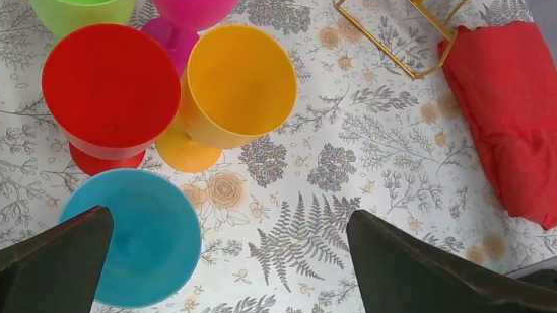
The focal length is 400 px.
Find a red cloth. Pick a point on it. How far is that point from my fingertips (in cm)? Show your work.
Where the fingertips would meet: pixel (224, 218), depth: about 14.9 cm
Red cloth: pixel (499, 68), depth: about 56.6 cm
Ahead = object depth - fingertip depth = 56.6 - 14.9 = 41.7 cm
Right of the fingertips: about 38.9 cm
Down from the fingertips: about -16.6 cm
Total distance = sqrt(ahead^2 + right^2 + down^2) = sqrt(41.7^2 + 38.9^2 + (-16.6)^2) = 59.4 cm
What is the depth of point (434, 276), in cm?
8.8
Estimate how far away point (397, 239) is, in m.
0.112
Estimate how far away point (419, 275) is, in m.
0.095
